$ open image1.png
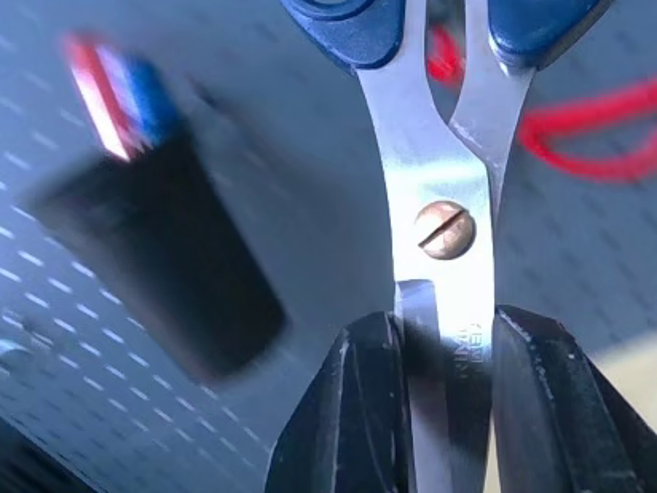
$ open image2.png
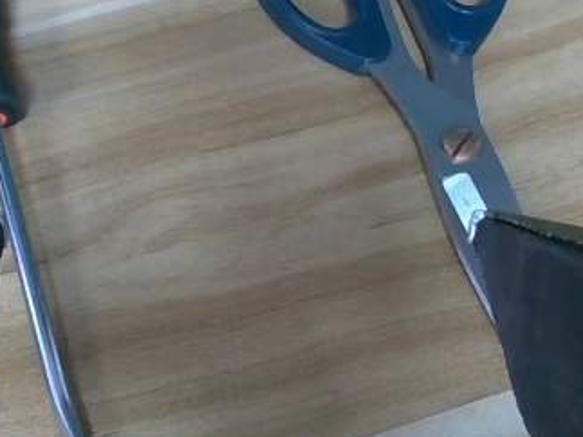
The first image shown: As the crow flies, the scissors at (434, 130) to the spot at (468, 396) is 4.3 cm.
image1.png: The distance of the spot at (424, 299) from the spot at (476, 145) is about 2.6 cm.
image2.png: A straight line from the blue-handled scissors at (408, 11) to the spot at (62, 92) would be 9.8 cm long.
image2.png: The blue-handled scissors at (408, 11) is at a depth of 20.1 cm.
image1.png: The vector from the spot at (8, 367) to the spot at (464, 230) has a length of 44.0 cm.
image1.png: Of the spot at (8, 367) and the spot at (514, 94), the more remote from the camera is the spot at (8, 367).
